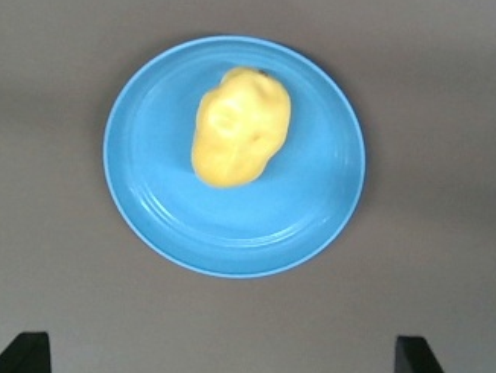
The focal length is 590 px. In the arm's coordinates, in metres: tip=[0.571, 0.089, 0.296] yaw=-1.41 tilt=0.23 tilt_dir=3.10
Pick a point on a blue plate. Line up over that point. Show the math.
Blue plate: pixel (260, 227)
Spot straight below the gripper: (264, 96)
Offset right in the picture ≈ -0.006 m
Offset up in the picture ≈ -0.125 m
Picture right, in the arm's axes = (cos(yaw), sin(yaw)) = (cos(-1.41), sin(-1.41)) = (0.160, -0.987)
Picture up, in the arm's axes = (-sin(yaw), cos(yaw)) = (0.987, 0.160)
Move = offset right × picture right + offset up × picture up = -0.006 × (0.160, -0.987) + (-0.125) × (0.987, 0.160) = (-0.124, -0.014) m
New position = tip + move = (0.571, 0.089) + (-0.124, -0.014) = (0.447, 0.075) m
Length of the move = √((-0.124)² + (-0.014)²) = 0.125 m
Lined up already (within 0.02 m)? 0.125 ≥ 0.02, so no
